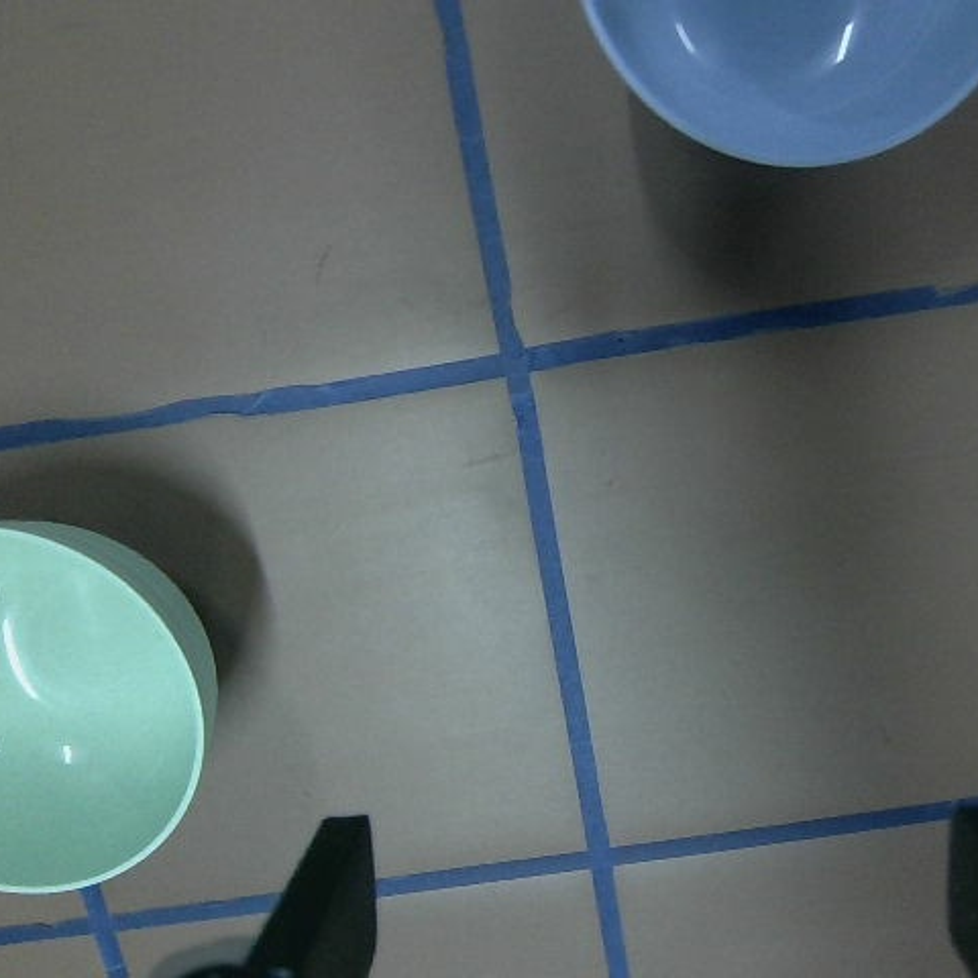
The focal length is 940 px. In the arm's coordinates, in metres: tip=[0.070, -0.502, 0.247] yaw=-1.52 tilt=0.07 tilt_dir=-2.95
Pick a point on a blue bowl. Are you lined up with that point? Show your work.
Blue bowl: at (783, 82)
Where the gripper would land: (608, 517)
Offset right in the picture ≈ 0.069 m
Offset up in the picture ≈ 0.172 m
Picture right, in the arm's axes = (cos(yaw), sin(yaw)) = (cos(-1.52), sin(-1.52)) = (0.051, -0.999)
Picture up, in the arm's axes = (-sin(yaw), cos(yaw)) = (0.999, 0.051)
Move = offset right × picture right + offset up × picture up = 0.069 × (0.051, -0.999) + 0.172 × (0.999, 0.051) = (0.175, -0.060) m
Target = tip + move = (0.070, -0.502) + (0.175, -0.060) = (0.245, -0.562) m
Length of the move = √(0.175² + (-0.060)²) = 0.185 m
Lined up (within 0.02 m)? 0.185 ≥ 0.02, so no
